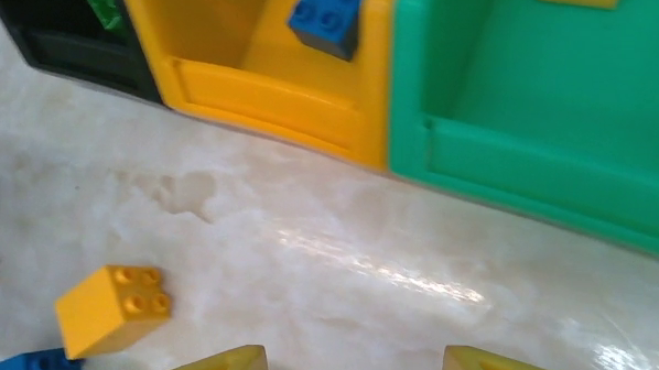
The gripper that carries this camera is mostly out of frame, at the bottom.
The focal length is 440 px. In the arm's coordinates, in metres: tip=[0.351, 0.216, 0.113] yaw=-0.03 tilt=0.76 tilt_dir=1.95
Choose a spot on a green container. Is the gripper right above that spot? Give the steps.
Green container: pixel (559, 113)
Where the gripper would land: (437, 337)
Error right in the picture ≈ 0.056 m
Error up in the picture ≈ 0.091 m
Picture right, in the arm's axes = (cos(yaw), sin(yaw)) = (cos(-0.03), sin(-0.03)) = (1.000, -0.030)
Picture up, in the arm's axes = (-sin(yaw), cos(yaw)) = (0.030, 1.000)
Move = error right * picture right + error up * picture up = 0.056 * (1.000, -0.030) + 0.091 * (0.030, 1.000) = (0.059, 0.089) m
Target = tip + move = (0.351, 0.216) + (0.059, 0.089) = (0.410, 0.305) m
Length of the move = sqrt(0.059^2 + 0.089^2) = 0.107 m
Lined up (within 0.02 m)? 0.107 >= 0.02, so no
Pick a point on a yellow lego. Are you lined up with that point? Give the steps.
Yellow lego: pixel (118, 304)
Where the gripper would land: (437, 337)
Error right in the picture ≈ -0.145 m
Error up in the picture ≈ 0.015 m
Picture right, in the arm's axes = (cos(yaw), sin(yaw)) = (cos(-0.03), sin(-0.03)) = (1.000, -0.030)
Picture up, in the arm's axes = (-sin(yaw), cos(yaw)) = (0.030, 1.000)
Move = error right * picture right + error up * picture up = -0.145 * (1.000, -0.030) + 0.015 * (0.030, 1.000) = (-0.145, 0.019) m
Target = tip + move = (0.351, 0.216) + (-0.145, 0.019) = (0.206, 0.235) m
Length of the move = sqrt((-0.145)^2 + 0.019^2) = 0.146 m
Lined up (within 0.02 m)? 0.146 >= 0.02, so no
